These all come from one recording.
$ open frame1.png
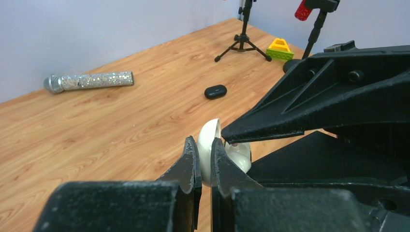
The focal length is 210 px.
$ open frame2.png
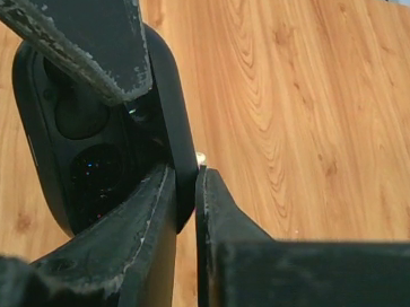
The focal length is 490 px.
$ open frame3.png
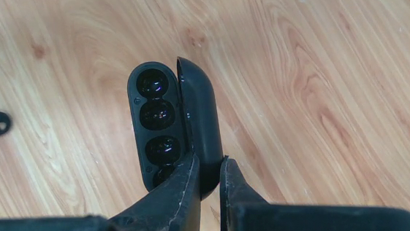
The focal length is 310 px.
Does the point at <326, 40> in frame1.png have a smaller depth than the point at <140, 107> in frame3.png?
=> No.
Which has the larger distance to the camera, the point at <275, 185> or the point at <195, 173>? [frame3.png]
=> point at <275, 185>
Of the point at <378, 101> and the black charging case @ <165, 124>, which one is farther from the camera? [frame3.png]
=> point at <378, 101>
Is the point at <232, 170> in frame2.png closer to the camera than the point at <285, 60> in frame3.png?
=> No.
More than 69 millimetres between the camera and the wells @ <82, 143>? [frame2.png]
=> Yes.
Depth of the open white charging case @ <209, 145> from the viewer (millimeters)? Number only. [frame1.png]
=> 125
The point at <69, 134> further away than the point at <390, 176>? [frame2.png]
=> No.
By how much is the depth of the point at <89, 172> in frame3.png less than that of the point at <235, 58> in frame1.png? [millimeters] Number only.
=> 412
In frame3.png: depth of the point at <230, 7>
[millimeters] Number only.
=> 366
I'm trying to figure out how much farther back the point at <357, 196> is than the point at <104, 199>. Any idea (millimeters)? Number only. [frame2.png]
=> 448
